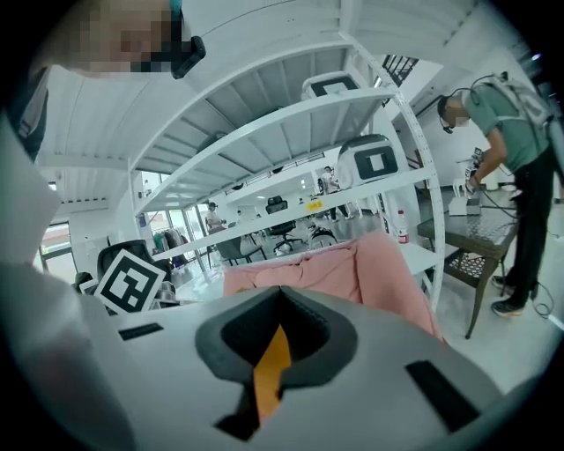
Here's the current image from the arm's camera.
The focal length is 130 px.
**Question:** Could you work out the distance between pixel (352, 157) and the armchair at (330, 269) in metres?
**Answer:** 0.543

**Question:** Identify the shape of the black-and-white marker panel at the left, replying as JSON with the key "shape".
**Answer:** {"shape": "square"}

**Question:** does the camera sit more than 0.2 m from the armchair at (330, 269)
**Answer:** yes

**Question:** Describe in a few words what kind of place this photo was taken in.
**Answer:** A bright indoor workspace with metal shelving

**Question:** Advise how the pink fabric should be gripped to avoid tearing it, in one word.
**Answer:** Gently

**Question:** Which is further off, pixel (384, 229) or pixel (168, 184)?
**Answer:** pixel (384, 229)

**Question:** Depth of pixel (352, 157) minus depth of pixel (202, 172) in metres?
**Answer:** -0.167

